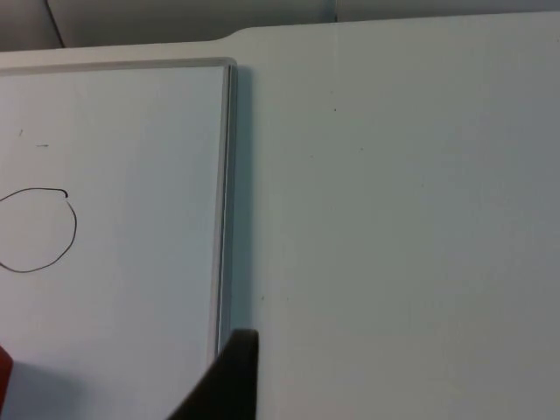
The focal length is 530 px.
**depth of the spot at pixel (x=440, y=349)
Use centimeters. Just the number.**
40.8

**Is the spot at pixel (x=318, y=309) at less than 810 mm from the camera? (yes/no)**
yes

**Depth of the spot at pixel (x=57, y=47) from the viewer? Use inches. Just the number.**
31.3

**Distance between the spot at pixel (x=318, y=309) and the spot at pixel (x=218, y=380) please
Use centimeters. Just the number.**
34.8

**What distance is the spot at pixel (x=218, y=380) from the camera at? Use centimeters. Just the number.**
9.2

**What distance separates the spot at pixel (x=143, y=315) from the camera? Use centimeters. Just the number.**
43.6

